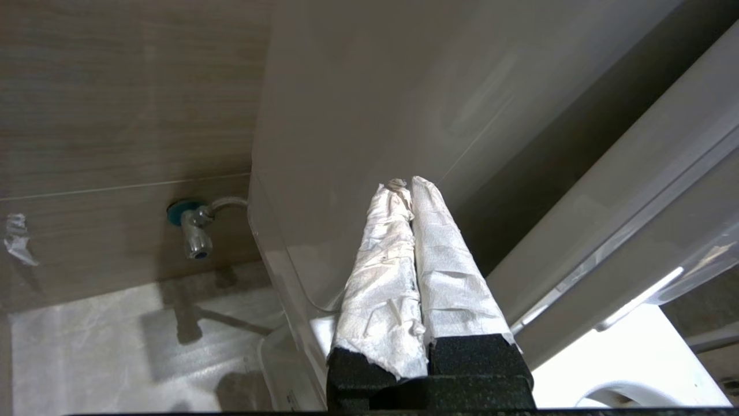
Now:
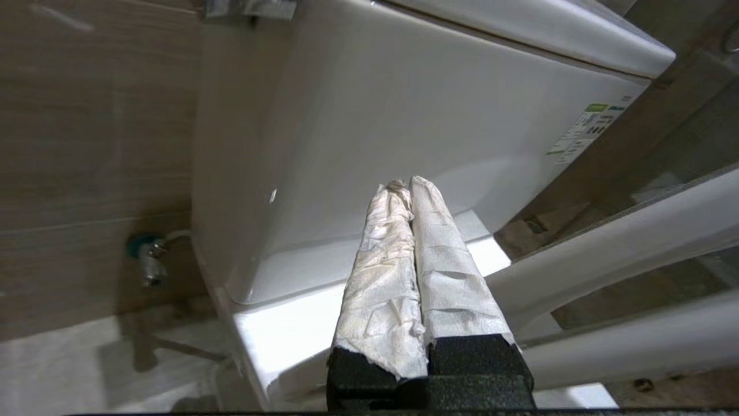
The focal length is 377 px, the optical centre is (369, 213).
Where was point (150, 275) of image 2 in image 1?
[195, 247]
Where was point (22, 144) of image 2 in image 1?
[40, 91]
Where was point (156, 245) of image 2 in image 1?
[200, 213]
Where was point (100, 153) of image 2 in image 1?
[134, 103]
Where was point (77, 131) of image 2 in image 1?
[105, 74]
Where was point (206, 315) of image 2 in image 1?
[251, 284]
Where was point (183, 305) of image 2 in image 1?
[227, 274]
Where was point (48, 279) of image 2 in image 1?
[85, 246]
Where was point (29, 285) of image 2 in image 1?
[65, 253]
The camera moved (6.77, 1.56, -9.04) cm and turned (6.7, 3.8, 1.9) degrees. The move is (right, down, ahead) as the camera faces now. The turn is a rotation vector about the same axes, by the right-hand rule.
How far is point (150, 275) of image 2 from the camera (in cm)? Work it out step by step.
In image 1: (195, 247)
Lens distortion: small
With the camera's turn undone = (195, 247) rotated by (-6.7, -3.8, -1.9) degrees = (162, 301)
Shift in y = 301 − 275 = 26 px
Pixels from centre = 301 − 213 = 88 px
Depth = (focal length × move down − pixels from centre × move ahead) / shift = (377 × 1.56 − 88 × (-9.04)) / 26 = (588.12 − (-795.52)) / 26 = 1383.64 / 26 = 53.2 cm
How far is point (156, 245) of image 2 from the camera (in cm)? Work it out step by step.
In image 1: (200, 213)
Lens distortion: small
With the camera's turn undone = (200, 213) rotated by (-6.7, -3.8, -1.9) degrees = (168, 264)
Shift in y = 264 − 245 = 19 px
Pixels from centre = 264 − 213 = 51 px
Depth = (focal length × move down − pixels from centre × move ahead) / shift = (377 × 1.56 − 51 × (-9.04)) / 19 = (588.12 − (-461.04)) / 19 = 1049.16 / 19 = 55.2 cm
